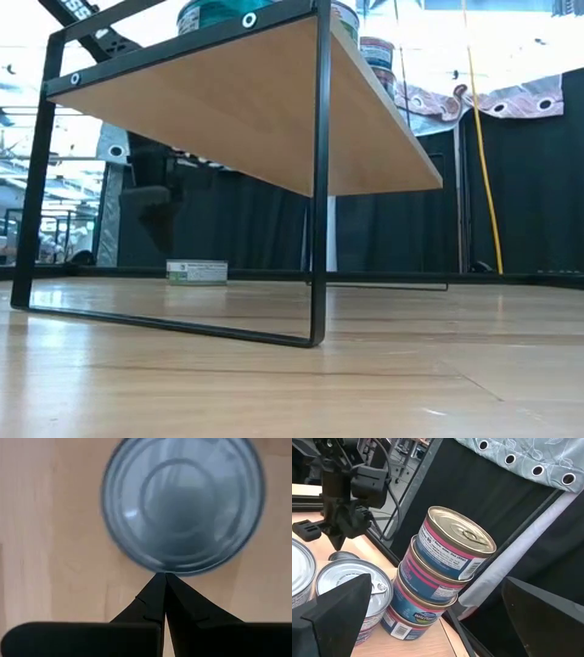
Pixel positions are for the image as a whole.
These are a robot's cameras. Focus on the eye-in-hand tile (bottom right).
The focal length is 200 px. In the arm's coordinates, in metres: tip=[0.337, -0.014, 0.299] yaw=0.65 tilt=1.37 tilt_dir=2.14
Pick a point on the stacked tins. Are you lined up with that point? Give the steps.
Stacked tins: pixel (443, 575)
Spot straight below the gripper: (395, 654)
Gap right in the image: about 0.035 m
Gap up in the image: about 0.075 m
Image right, in the arm's axes = (cos(yaw), sin(yaw)) = (cos(0.65), sin(0.65)) = (0.796, 0.605)
Image up, in the arm's axes = (-sin(yaw), cos(yaw)) = (-0.605, 0.796)
Move = gap right * image right + gap up * image up = 0.035 * (0.796, 0.605) + 0.075 * (-0.605, 0.796) = (-0.018, 0.081) m
Goal = tip + move = (0.337, -0.014) + (-0.018, 0.081) = (0.319, 0.067) m
Length of the move = sqrt((-0.018)^2 + 0.081^2) = 0.083 m
Lined up (within 0.02 m)? 0.083 >= 0.02, so no
